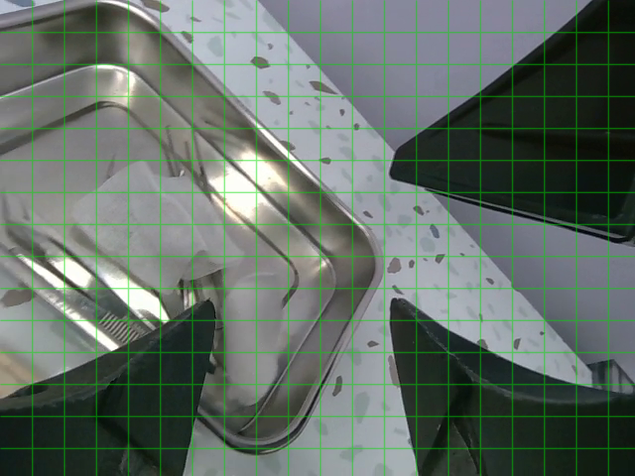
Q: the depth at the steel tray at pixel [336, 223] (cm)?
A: 26.9
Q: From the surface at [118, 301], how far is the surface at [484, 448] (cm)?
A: 18.6
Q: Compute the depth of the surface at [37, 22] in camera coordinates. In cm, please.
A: 19.7
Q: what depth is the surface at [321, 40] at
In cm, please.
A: 41.4
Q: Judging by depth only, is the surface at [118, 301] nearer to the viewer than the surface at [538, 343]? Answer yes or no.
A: Yes.
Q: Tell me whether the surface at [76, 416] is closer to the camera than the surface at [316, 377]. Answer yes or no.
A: Yes.
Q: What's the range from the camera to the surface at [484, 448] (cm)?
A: 6.8
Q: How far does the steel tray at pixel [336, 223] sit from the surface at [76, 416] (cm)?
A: 21.6
